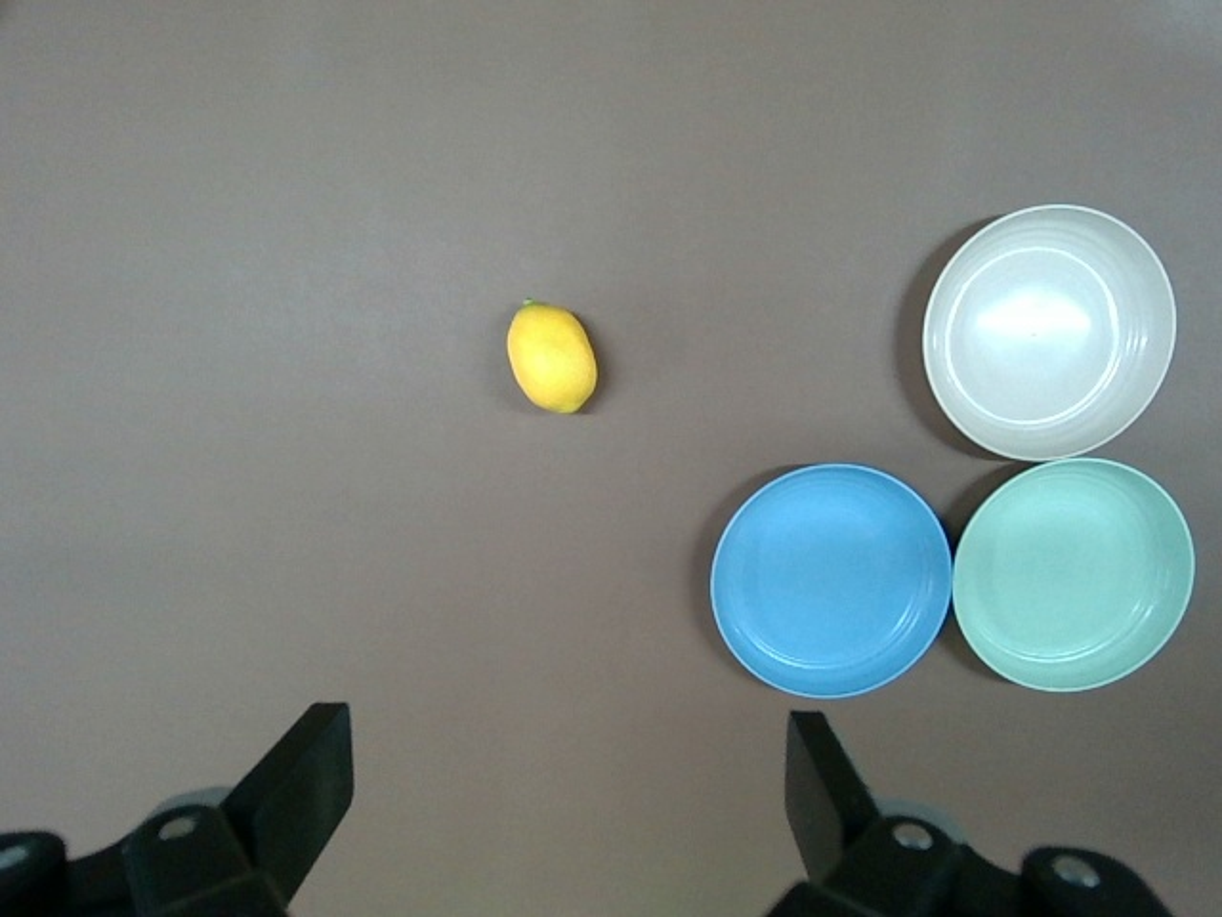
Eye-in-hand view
Comparing the lemon and the round blue plate at pixel (x=833, y=558), the physically smaller object is the lemon.
Toward the lemon, the round blue plate at pixel (x=833, y=558) must move in the image in this vertical direction: up.
Taking the round blue plate at pixel (x=833, y=558) as reference, the lemon appears on the left side in the photo.
